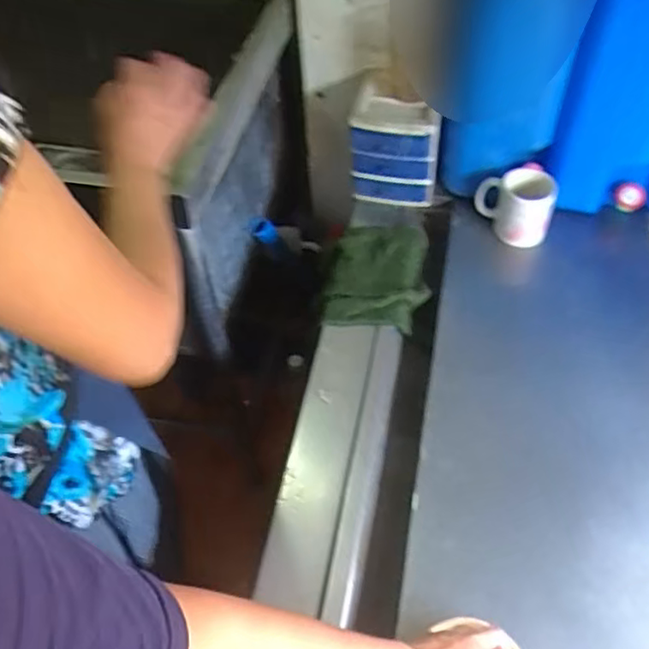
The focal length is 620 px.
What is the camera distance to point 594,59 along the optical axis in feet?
2.72

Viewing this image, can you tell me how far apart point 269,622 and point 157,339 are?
0.773ft

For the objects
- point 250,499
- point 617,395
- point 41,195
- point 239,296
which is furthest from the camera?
point 239,296

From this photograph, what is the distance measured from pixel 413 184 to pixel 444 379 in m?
0.36

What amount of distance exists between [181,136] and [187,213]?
0.09 m

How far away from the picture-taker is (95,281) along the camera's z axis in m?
0.43

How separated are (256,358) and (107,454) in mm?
871

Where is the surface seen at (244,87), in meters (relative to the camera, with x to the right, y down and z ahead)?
(-0.106, -0.315, 0.845)

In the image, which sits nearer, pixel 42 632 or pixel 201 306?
pixel 42 632

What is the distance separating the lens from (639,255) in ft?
3.30

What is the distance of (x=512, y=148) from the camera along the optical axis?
96.7 cm

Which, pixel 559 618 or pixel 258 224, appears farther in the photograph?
pixel 258 224

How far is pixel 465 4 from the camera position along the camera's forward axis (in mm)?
1029

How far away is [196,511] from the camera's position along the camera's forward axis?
1.19m

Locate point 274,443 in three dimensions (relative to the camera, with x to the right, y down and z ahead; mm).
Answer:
(-101, 241, 1267)

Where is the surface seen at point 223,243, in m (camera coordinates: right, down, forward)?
(-0.164, -0.131, 1.026)

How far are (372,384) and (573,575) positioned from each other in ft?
1.15

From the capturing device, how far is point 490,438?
0.80 metres

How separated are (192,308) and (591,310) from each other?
23.68 inches

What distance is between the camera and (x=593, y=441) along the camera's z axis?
2.582 ft

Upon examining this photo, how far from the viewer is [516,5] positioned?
1016mm

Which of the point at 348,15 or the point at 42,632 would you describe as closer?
the point at 42,632

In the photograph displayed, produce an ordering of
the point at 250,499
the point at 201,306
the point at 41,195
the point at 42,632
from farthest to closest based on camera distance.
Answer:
the point at 250,499
the point at 201,306
the point at 41,195
the point at 42,632
